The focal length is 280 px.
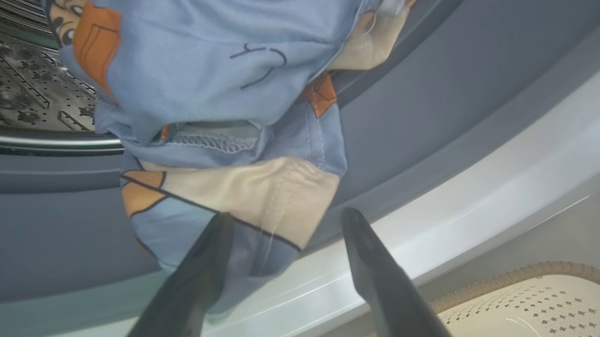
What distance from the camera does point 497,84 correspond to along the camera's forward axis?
105 mm

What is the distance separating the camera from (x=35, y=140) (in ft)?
0.429

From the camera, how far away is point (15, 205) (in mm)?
105

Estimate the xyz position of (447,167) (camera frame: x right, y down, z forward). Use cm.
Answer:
(5.6, 0.0, 10.8)

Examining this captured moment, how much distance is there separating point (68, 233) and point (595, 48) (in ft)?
0.621

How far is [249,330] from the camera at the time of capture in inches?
6.76

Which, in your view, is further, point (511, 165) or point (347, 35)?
point (511, 165)

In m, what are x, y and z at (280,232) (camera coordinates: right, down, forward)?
(-0.008, 0.024, 0.105)

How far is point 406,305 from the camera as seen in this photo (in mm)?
63

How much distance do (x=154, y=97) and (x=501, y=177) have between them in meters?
0.161

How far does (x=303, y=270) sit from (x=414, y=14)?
0.143 m

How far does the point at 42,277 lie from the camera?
89mm

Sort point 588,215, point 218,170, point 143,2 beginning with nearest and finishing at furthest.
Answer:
point 143,2
point 218,170
point 588,215

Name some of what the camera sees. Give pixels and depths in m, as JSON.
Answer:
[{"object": "clothes", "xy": [215, 70], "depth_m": 0.096}]

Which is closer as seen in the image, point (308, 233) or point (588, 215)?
point (308, 233)

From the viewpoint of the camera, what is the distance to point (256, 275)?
0.101 meters

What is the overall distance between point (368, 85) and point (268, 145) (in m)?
0.061

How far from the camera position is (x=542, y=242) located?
1.158ft
